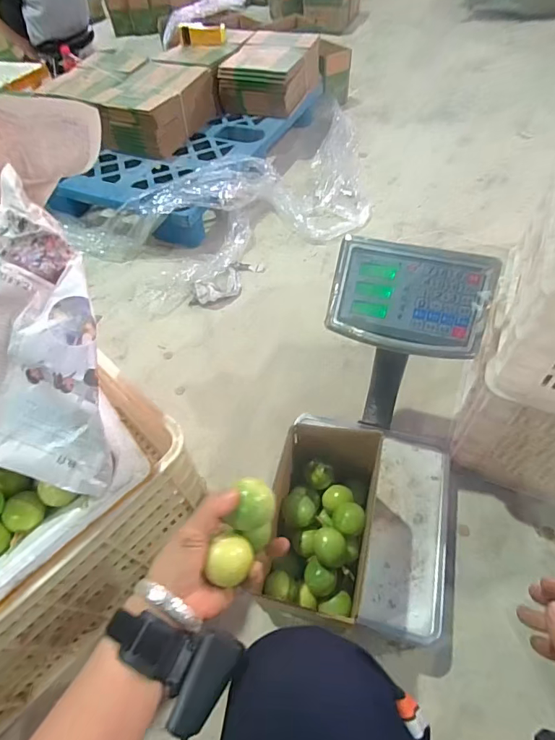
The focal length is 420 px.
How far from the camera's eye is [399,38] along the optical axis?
2.04 metres

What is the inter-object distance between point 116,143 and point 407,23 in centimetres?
169.6

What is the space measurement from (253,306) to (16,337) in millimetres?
700

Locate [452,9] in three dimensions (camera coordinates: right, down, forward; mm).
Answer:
(904, -1859, 2168)

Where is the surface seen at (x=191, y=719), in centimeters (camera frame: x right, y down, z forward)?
(-6.5, 26.4, 31.7)

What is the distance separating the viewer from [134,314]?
3.823 ft

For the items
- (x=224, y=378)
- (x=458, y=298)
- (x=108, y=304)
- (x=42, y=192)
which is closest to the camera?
(x=42, y=192)

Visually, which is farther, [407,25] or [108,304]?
[407,25]

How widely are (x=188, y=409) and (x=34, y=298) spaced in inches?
21.29

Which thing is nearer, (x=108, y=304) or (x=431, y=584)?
(x=431, y=584)

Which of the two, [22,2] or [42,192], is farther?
[22,2]

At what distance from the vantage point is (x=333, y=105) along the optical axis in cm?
163.8

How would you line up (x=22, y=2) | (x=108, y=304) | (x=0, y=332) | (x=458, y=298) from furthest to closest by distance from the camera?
1. (x=22, y=2)
2. (x=108, y=304)
3. (x=458, y=298)
4. (x=0, y=332)

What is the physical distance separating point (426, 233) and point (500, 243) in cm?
20.5

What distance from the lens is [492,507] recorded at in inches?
30.97

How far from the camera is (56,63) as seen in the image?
1.93 m

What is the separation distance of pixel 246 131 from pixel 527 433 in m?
1.29

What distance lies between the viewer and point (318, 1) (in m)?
2.08

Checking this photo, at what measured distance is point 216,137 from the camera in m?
1.43

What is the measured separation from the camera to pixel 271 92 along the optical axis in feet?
4.71

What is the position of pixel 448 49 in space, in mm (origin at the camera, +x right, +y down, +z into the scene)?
(793, -1487, 1949)

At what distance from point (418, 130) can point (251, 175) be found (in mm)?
732

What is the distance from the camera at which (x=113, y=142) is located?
1.43 m
